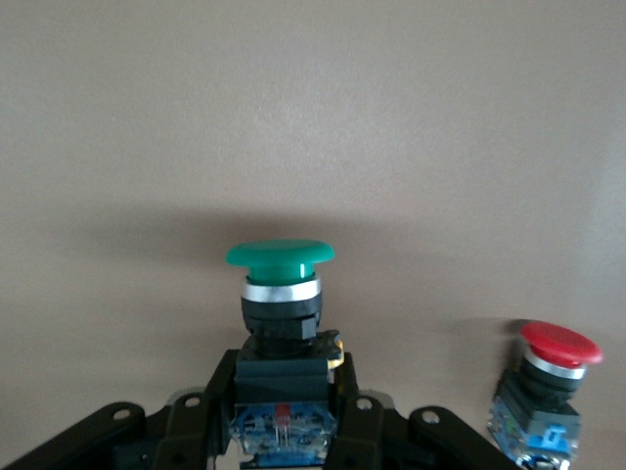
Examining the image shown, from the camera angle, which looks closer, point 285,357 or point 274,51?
point 285,357

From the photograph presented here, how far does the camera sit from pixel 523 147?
0.703 ft

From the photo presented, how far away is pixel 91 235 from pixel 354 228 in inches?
5.87

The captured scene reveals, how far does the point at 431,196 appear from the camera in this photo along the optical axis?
0.217 meters

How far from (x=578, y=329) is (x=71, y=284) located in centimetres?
30.4

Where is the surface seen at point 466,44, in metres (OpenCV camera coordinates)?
(0.082, -0.105, 0.205)

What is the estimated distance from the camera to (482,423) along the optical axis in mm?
237

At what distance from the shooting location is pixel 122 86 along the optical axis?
202 mm

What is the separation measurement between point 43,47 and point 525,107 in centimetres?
26.3

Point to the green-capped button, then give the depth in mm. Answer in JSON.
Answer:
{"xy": [281, 257], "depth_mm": 124}

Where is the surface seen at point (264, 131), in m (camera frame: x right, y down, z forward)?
(-0.028, -0.058, 0.208)

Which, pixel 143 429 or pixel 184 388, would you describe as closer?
pixel 143 429

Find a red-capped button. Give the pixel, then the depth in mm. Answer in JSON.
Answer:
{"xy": [548, 392], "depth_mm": 204}

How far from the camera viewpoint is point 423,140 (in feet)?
0.695

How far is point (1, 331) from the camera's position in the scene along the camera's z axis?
8.58 inches

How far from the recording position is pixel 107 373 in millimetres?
224

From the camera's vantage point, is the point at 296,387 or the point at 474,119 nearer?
the point at 296,387

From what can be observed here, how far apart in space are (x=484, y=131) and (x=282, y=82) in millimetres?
116

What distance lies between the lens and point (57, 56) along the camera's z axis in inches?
7.81
